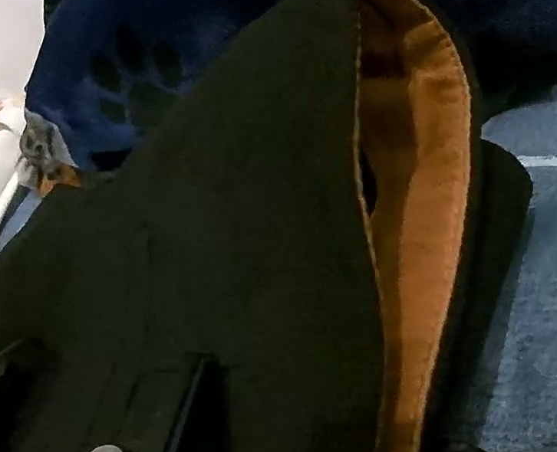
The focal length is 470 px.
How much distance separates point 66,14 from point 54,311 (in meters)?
0.17

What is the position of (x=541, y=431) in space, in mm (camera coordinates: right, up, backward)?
(57, -44, -84)

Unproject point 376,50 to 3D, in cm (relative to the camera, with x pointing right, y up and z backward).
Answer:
(2.2, 4.1, -10.3)

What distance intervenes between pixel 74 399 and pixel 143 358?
50mm

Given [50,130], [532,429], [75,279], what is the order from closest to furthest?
[532,429]
[75,279]
[50,130]

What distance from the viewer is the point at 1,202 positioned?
44.6cm

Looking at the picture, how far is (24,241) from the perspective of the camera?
0.24 meters

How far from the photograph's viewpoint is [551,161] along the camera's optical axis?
12.0cm

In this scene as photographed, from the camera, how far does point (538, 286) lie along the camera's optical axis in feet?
0.34

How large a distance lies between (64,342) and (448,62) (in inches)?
7.76

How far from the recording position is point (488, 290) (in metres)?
0.10

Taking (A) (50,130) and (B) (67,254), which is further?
(A) (50,130)

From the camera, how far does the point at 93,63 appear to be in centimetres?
22.1

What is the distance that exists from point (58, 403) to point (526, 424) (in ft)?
0.59

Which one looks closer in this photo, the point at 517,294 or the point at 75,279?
the point at 517,294

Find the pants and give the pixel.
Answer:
(258, 199)

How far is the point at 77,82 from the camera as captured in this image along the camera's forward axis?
0.24 m

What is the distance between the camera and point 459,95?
0.10 metres
